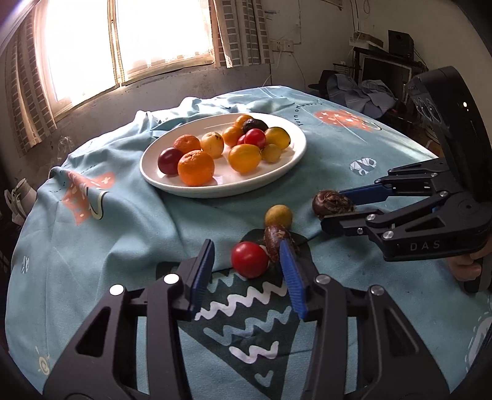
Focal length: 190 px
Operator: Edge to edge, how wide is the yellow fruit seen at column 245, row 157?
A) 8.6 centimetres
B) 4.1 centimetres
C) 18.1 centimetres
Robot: B
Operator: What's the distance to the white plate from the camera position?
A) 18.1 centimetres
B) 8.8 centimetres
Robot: A
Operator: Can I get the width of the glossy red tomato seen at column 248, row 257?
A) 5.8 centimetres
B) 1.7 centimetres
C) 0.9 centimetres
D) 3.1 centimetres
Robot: D
